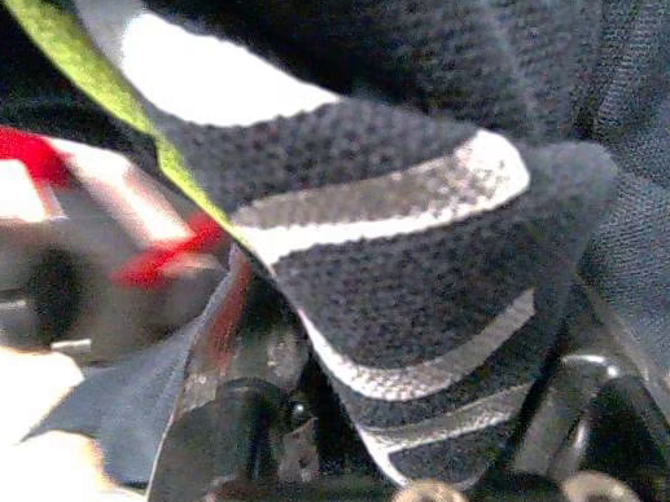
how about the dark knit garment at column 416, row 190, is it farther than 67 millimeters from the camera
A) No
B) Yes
A)
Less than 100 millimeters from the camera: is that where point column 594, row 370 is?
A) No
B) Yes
B)
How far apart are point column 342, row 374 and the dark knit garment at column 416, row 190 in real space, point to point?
20 millimeters.
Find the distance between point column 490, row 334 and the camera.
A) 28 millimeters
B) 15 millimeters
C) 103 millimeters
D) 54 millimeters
D)
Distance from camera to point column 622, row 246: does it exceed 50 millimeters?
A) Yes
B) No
A)
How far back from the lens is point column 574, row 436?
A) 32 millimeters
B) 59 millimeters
B)
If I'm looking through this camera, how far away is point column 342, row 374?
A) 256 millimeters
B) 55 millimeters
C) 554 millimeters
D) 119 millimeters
B)
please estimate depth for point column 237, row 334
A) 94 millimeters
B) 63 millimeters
B)
